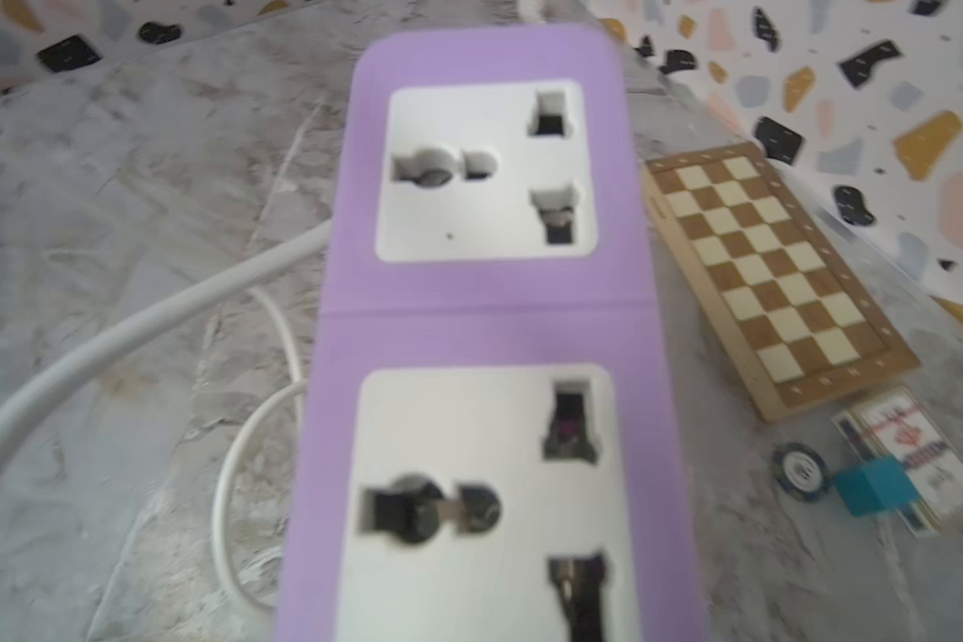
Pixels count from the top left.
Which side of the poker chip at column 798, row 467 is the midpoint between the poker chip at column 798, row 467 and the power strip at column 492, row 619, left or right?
left
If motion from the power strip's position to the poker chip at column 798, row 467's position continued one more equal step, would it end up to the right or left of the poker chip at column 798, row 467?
right
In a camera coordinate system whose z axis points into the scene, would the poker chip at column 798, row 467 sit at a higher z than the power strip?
yes
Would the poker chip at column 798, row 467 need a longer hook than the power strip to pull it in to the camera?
yes
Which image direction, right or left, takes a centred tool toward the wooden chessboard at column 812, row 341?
right
